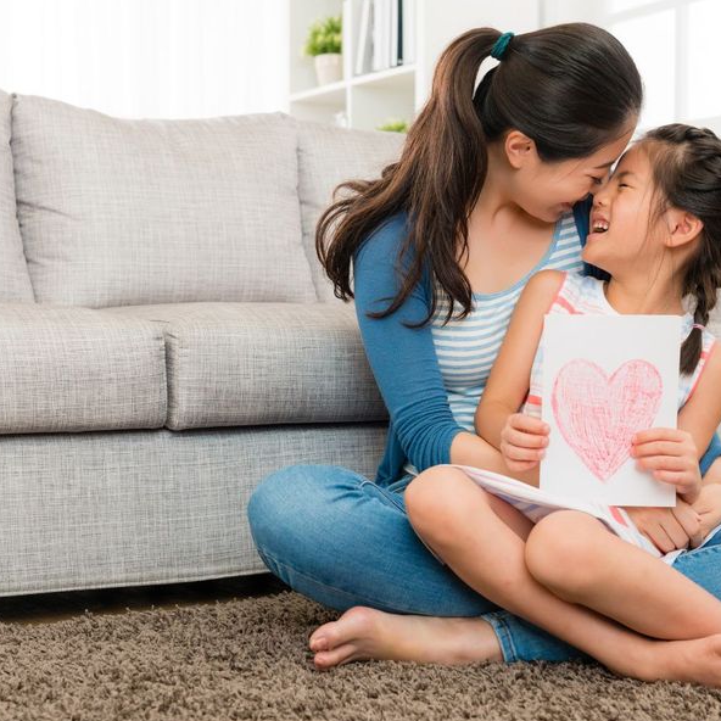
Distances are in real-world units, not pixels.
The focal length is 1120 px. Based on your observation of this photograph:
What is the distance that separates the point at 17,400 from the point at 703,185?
91cm

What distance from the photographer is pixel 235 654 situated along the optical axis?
1.25 meters

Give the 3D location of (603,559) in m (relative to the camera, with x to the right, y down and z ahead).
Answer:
(0.24, 0.20, 1.10)

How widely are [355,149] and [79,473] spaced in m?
1.14

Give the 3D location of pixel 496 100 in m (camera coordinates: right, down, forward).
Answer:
(0.17, -0.32, 1.36)

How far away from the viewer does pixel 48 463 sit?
1.52 metres

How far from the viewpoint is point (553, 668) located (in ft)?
3.95

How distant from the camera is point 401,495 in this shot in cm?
137

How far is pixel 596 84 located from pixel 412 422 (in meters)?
0.45

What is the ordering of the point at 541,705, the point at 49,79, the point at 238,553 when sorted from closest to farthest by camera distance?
1. the point at 541,705
2. the point at 238,553
3. the point at 49,79

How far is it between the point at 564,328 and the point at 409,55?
8.05 ft

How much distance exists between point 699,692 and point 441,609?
0.30 meters

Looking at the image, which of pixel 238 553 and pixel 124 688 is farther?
pixel 238 553

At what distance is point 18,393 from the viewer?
147cm

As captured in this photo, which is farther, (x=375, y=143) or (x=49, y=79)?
(x=49, y=79)

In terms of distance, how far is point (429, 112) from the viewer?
138 cm

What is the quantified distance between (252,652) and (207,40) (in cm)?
339

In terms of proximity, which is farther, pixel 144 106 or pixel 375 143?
pixel 144 106

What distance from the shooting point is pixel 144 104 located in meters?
4.13

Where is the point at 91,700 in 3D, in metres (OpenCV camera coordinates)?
(-0.26, 0.33, 1.09)

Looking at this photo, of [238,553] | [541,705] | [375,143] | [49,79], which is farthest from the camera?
[49,79]

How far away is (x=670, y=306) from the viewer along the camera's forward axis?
1.39 m

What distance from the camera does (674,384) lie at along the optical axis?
1.23m
